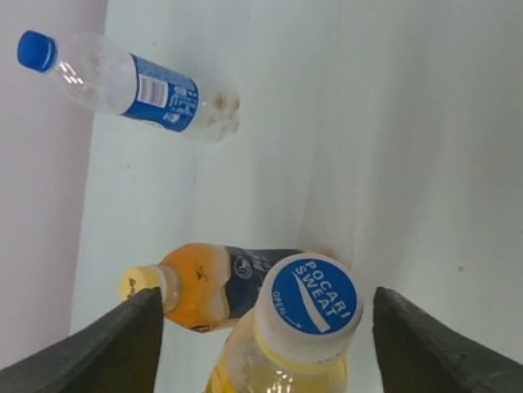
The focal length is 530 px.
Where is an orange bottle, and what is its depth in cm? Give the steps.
Position in the image: (209, 284)
Endpoints: (206, 332), (211, 246)
Size in pixels = √((211 − 206)² + (332 − 246)²) = 86 px
Real size ≈ 6.1 cm
Depth = focal length × real size / size in pixels = 530 × 6.1 / 86 = 37.6 cm
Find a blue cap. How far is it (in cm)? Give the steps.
Position in the image: (39, 49)
Endpoints: (19, 45), (55, 57)
Size in pixels = √((55 − 19)² + (57 − 45)²) = 38 px
Real size ≈ 2.9 cm
Depth = focal length × real size / size in pixels = 530 × 2.9 / 38 = 40.4 cm
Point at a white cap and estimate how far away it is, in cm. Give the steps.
Position in the image: (308, 308)
Endpoints: (288, 361), (327, 258)
Size in pixels = √((327 − 288)² + (361 − 258)²) = 110 px
Real size ≈ 3.4 cm
Depth = focal length × real size / size in pixels = 530 × 3.4 / 110 = 16.4 cm
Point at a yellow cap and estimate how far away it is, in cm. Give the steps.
Position in the image: (140, 279)
Endpoints: (119, 283), (165, 281)
Size in pixels = √((165 − 119)² + (283 − 281)²) = 46 px
Real size ≈ 3.1 cm
Depth = focal length × real size / size in pixels = 530 × 3.1 / 46 = 35.7 cm
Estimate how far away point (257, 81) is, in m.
0.583
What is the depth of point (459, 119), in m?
0.433
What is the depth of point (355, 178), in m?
0.493
